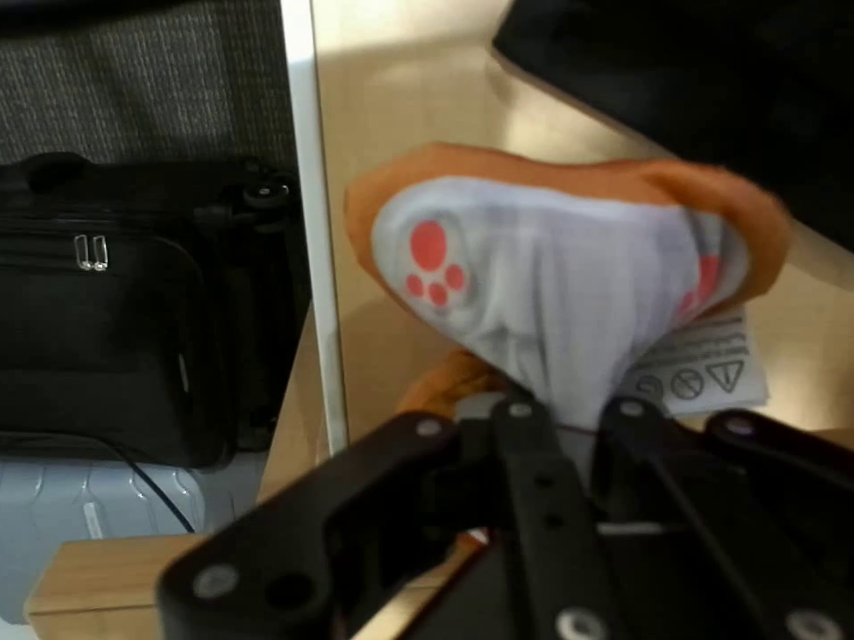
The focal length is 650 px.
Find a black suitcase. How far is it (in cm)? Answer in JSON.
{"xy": [75, 305], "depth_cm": 73.9}
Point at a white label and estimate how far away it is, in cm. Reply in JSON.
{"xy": [699, 370], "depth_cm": 15.3}
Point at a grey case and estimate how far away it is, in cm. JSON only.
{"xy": [19, 505], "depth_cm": 90.9}
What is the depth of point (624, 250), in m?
0.130
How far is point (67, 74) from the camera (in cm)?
83.7
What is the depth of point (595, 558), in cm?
7.9
